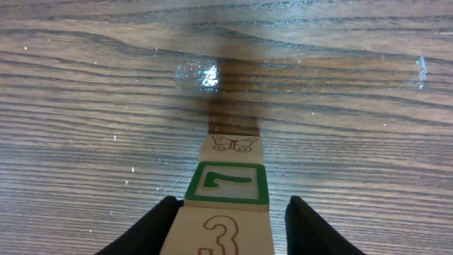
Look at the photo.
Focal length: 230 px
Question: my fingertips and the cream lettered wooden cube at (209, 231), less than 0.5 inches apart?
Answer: no

